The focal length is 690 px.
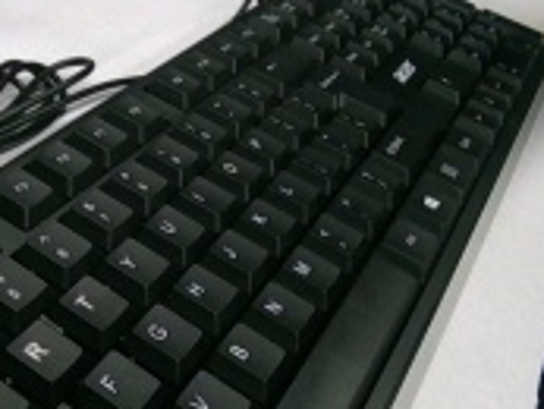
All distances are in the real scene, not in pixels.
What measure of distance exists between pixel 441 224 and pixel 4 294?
143 mm

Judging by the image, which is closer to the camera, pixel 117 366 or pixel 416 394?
pixel 117 366

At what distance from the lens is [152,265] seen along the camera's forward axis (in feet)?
0.59

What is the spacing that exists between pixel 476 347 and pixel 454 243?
34 mm

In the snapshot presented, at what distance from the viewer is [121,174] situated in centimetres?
20.5

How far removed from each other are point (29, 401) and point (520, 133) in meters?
0.26

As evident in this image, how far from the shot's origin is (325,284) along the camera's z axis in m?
0.20

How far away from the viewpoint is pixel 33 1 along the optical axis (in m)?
0.32

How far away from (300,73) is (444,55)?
93 mm

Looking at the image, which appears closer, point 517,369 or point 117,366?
point 117,366

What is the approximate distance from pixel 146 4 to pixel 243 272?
0.20 m

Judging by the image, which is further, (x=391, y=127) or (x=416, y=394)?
(x=391, y=127)

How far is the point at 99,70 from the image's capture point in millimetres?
288

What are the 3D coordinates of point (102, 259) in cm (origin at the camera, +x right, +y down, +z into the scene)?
(-4.7, 1.5, 18.3)

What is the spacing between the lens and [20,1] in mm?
319

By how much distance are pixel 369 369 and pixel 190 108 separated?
0.391ft

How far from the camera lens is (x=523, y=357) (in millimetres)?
225

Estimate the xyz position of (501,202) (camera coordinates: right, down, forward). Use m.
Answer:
(0.087, 0.000, 0.288)

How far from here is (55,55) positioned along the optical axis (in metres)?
0.29

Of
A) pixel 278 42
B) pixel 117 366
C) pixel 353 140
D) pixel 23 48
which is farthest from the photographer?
pixel 278 42

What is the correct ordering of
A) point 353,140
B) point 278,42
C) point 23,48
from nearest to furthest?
1. point 353,140
2. point 23,48
3. point 278,42

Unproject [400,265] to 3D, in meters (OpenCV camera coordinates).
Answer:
(0.038, 0.019, 0.217)

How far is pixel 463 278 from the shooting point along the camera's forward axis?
0.807ft
